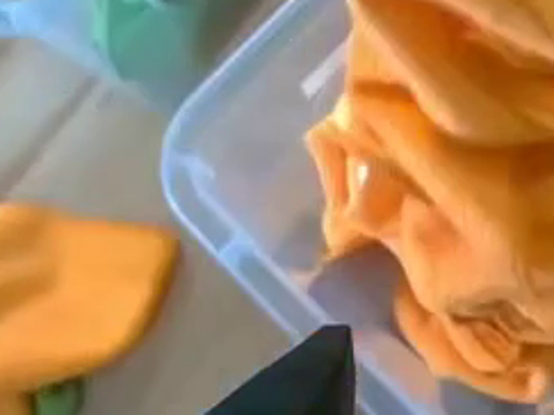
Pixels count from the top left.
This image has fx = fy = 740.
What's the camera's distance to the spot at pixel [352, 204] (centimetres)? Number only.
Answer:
30.7
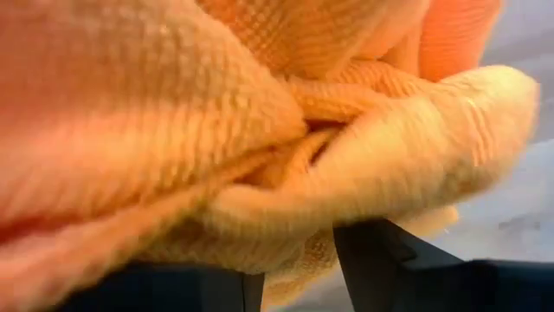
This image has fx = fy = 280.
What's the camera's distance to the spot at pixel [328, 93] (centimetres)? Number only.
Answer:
8.2
